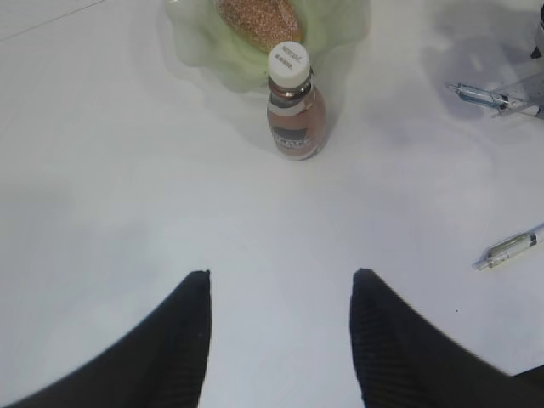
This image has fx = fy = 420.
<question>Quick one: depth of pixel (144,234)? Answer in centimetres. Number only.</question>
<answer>46.9</answer>
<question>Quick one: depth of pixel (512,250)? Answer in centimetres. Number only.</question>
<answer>40.7</answer>
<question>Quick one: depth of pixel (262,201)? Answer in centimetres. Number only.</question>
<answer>46.0</answer>
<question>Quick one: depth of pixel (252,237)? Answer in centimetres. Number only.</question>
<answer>45.2</answer>
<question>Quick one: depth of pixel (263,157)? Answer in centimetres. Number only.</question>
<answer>47.2</answer>
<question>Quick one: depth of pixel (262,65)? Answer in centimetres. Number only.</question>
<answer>50.0</answer>
